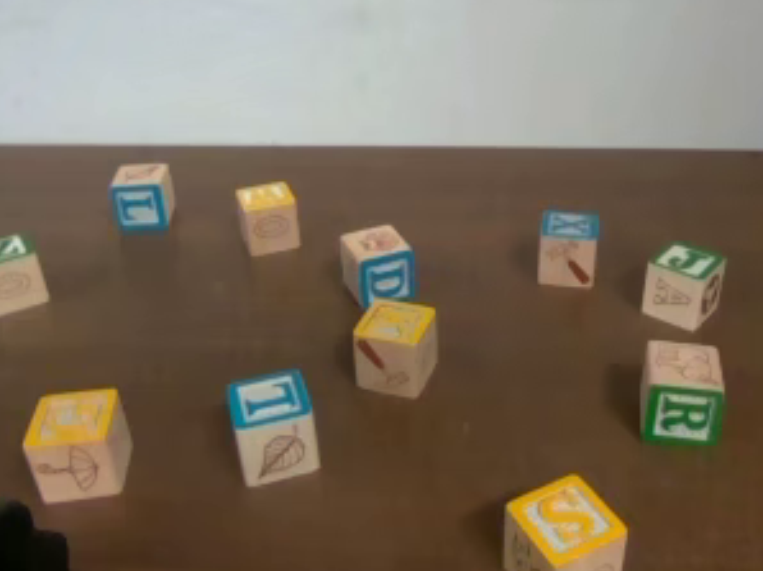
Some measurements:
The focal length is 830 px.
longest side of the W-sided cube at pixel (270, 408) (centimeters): 4.1
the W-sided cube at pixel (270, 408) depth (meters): 0.319
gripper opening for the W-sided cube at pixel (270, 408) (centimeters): 2.8
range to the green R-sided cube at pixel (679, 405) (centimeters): 33.7
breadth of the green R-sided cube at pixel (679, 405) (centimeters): 3.1
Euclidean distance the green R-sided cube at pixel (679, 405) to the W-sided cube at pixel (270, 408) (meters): 0.163
